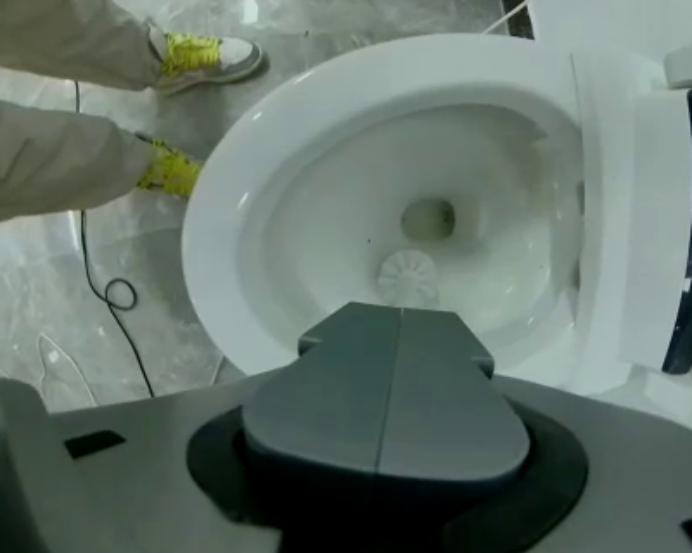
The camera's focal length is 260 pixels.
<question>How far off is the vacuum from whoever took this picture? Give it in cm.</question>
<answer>not in this picture</answer>
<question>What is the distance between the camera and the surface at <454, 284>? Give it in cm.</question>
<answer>around 39 centimeters</answer>
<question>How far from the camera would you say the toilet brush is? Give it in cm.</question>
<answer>around 39 centimeters</answer>
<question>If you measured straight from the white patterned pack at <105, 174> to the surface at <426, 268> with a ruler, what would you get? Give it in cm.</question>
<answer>no white patterned pack in this image</answer>
